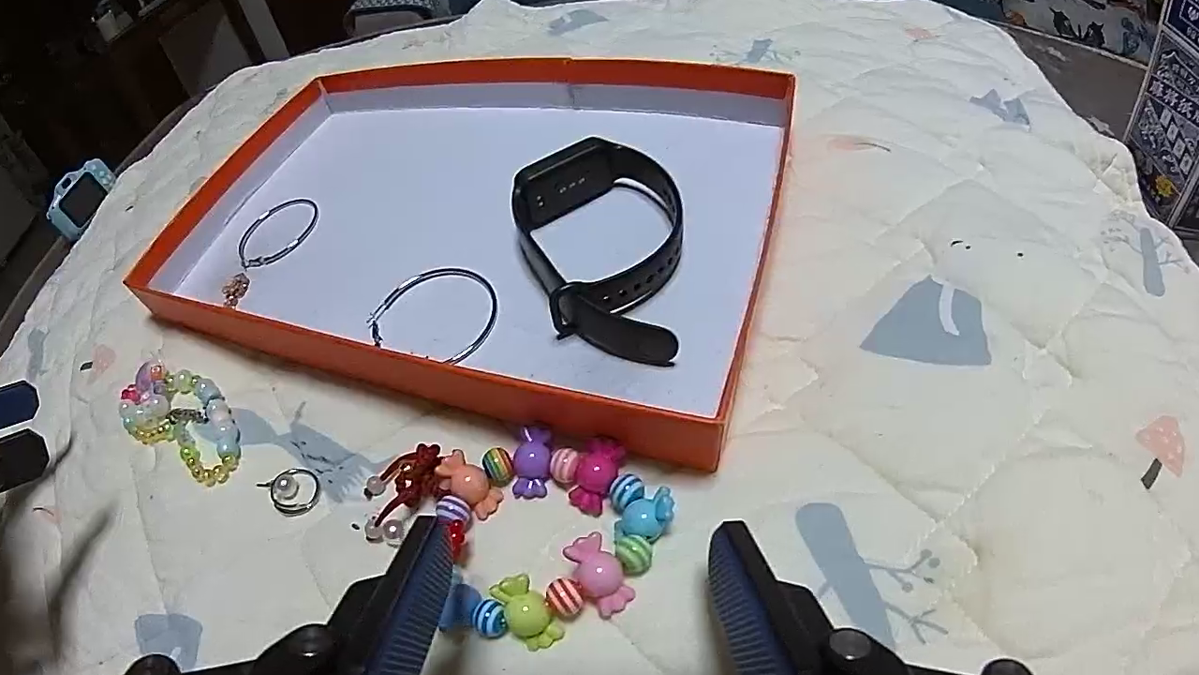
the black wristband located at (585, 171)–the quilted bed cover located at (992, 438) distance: 17.7 centimetres
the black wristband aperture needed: 5.6 centimetres
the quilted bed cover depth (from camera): 13.8 centimetres
